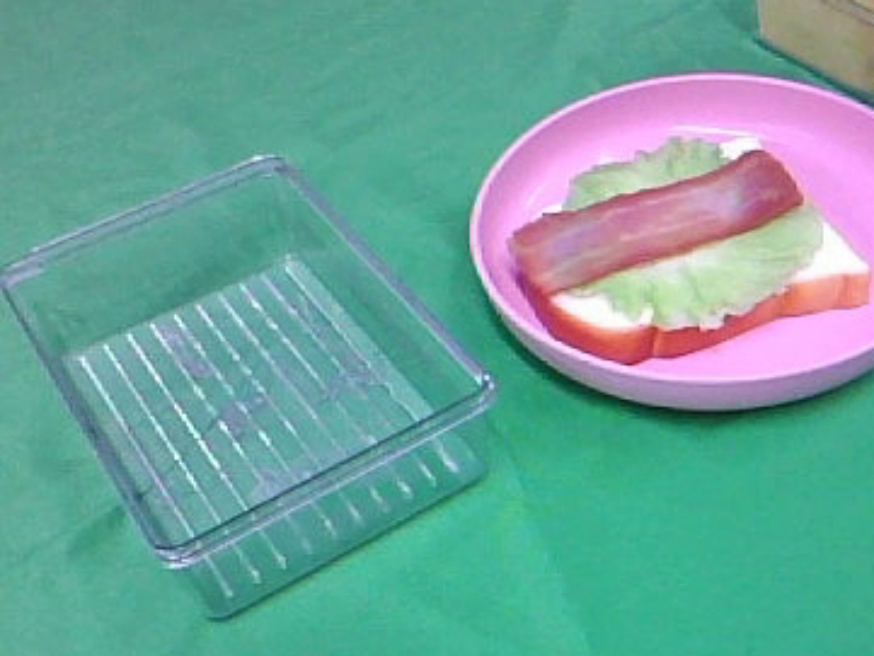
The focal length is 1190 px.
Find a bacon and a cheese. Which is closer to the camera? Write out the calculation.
Bacon: at (560, 250), depth ≈ 51.4 cm
Cheese: at (836, 37), depth ≈ 61.1 cm
Comparison: 51.4 < 61.1
Answer: bacon
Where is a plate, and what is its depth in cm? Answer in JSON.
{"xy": [863, 170], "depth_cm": 55.7}
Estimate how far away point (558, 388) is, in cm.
50.2
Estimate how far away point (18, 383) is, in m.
0.527
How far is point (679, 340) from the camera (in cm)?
49.3
